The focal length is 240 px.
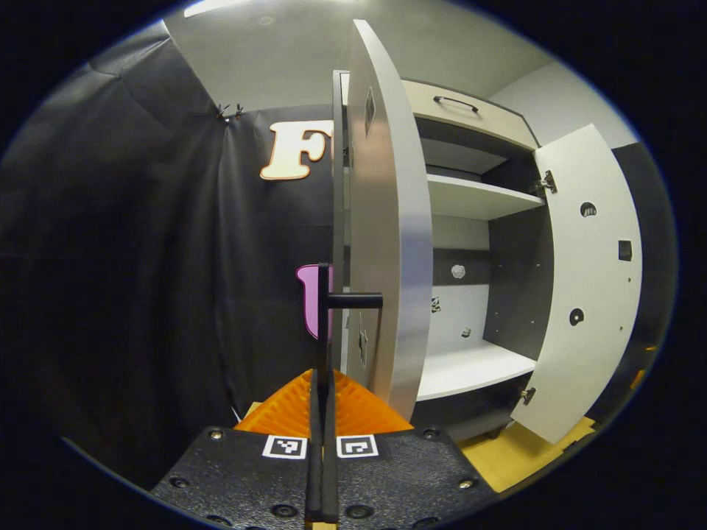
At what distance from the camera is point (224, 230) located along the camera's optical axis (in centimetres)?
72.1

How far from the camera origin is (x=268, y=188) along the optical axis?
29.18 inches

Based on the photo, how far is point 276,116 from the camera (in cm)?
76.1

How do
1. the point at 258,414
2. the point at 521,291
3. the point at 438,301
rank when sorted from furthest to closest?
1. the point at 438,301
2. the point at 521,291
3. the point at 258,414

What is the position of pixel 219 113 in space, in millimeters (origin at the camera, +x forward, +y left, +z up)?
(635, 498, 694)

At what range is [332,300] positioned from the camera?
127 mm

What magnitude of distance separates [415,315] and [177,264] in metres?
0.636

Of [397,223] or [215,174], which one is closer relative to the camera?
[397,223]

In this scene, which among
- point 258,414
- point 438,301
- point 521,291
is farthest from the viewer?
point 438,301

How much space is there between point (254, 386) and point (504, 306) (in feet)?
3.041

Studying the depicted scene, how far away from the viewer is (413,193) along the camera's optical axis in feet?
0.331

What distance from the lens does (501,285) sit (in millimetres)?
613

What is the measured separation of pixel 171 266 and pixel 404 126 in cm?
61.5

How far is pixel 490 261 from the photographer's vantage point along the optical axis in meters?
0.680

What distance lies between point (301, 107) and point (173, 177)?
0.654 m

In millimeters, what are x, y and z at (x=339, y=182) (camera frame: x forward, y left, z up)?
(328, 17, 139)

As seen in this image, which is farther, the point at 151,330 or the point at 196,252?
the point at 196,252

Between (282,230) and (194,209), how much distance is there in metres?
0.304

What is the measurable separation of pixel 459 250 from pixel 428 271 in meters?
0.649

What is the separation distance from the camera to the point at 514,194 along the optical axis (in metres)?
0.406

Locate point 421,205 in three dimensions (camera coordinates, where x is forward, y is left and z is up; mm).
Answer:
(101, -31, 31)

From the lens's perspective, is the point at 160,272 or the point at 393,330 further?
the point at 160,272

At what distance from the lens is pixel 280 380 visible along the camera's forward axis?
2.466 ft
